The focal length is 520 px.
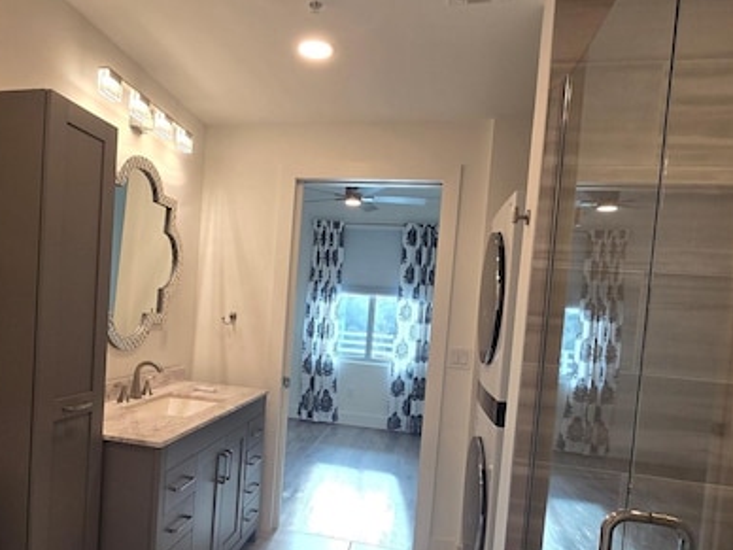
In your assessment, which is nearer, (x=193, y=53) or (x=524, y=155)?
(x=193, y=53)

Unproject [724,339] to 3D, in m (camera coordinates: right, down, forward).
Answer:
(1.02, 0.20, 1.64)

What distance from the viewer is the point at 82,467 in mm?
1579

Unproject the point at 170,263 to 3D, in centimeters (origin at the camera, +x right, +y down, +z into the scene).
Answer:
(-108, -5, 277)

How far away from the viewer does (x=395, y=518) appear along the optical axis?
132 inches

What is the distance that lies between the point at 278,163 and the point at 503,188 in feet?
4.17

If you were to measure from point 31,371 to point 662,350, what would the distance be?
187cm

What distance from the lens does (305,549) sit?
2772 millimetres

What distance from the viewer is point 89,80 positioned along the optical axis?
2051 mm

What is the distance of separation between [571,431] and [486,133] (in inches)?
71.8

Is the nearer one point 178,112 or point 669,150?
point 669,150

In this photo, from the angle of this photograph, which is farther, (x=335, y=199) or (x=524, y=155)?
(x=335, y=199)

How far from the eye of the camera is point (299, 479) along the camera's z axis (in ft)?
12.8

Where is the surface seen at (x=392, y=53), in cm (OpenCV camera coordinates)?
(8, -90, 230)

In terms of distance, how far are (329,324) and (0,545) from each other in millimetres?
4611

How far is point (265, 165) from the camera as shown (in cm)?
314

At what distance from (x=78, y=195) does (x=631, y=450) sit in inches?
73.5

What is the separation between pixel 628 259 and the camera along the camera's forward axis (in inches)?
68.3

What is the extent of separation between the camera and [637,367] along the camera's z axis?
1690 millimetres

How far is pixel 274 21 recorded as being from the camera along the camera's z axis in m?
2.04

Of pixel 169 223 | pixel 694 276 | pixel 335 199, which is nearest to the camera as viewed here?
pixel 694 276

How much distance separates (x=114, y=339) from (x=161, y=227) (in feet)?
2.31

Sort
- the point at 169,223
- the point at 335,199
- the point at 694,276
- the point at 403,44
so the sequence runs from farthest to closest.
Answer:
the point at 335,199, the point at 169,223, the point at 403,44, the point at 694,276
